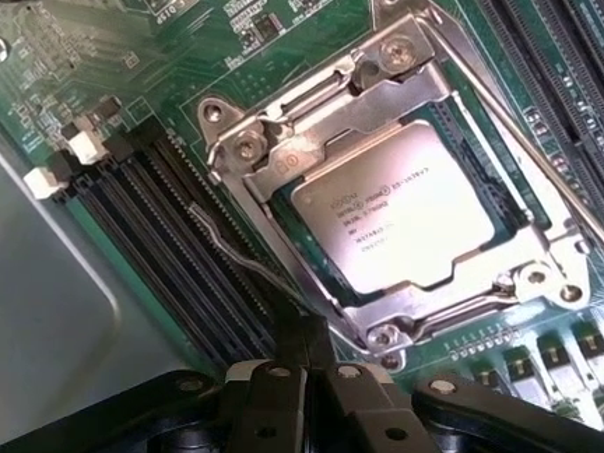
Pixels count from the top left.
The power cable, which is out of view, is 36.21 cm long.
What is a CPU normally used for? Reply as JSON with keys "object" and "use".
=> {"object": "CPU", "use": "running a computer's instructions and calculations"}
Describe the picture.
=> A black gripper is held over a green circuit board with a processor in a metal socket and black memory slots on both sides.
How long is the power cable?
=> The power cable is 36.21 cm long.
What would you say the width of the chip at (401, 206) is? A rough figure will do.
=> 4 centimetres.
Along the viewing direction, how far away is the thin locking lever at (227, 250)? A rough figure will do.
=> 17 centimetres.
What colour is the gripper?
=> Mostly black
